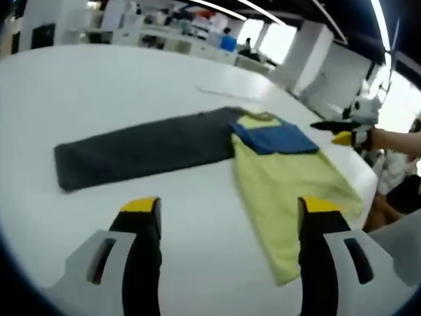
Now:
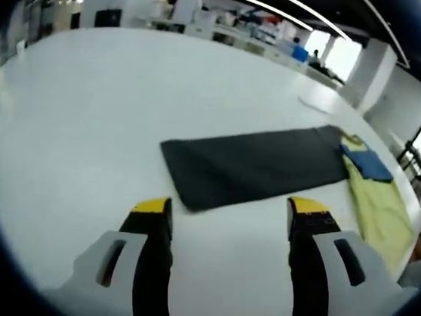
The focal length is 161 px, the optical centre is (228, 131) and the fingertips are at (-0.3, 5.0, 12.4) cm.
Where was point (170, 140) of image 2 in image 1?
[62, 144]
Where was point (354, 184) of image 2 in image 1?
[238, 162]
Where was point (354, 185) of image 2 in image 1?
[238, 163]
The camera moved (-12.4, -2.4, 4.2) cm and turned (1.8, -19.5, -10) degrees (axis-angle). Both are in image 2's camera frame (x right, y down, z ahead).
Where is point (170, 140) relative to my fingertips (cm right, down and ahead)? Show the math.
In image 1: (62, 144)
Lens distortion: too large to triangulate
Depth: about 18.4 cm
Right of the camera: about -6.9 cm
Down from the camera: about 1.1 cm
From the fingertips = (right, down, depth) - fingertips = (-6.9, 1.1, 18.4) - (-0.3, 5.0, 12.4) = (-6.6, -3.9, 6.0) cm
Would the fingertips close on that exact spot? no
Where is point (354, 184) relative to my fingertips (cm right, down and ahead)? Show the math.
In image 1: (238, 162)
Lens distortion: too large to triangulate
Depth: about 20.3 cm
Right of the camera: about 22.1 cm
Down from the camera: about 9.3 cm
From the fingertips = (right, down, depth) - fingertips = (22.1, 9.3, 20.3) - (-0.3, 5.0, 12.4) = (22.4, 4.3, 7.9) cm
Would the fingertips close on that exact spot? no
